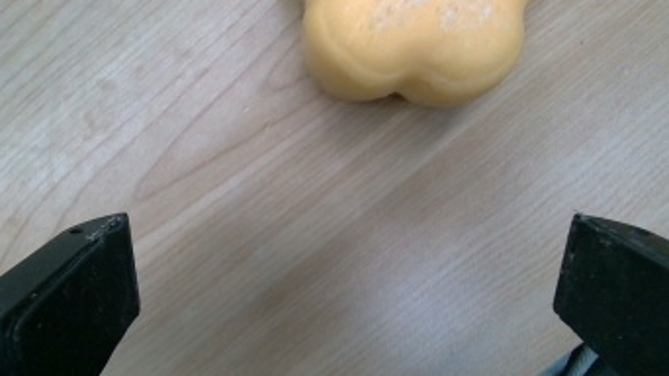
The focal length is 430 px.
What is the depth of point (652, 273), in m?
0.068
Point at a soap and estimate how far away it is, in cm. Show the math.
Position in the image: (419, 34)
Opposite edges: (304, 46), (521, 46)
Size in pixels = 521 - 304 = 217 px
True size ≈ 4.9 cm
Distance from the camera = focal length × true size / size in pixels = 430 × 4.9 / 217 = 9.7 cm
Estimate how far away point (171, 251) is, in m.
0.130
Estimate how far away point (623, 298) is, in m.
0.074
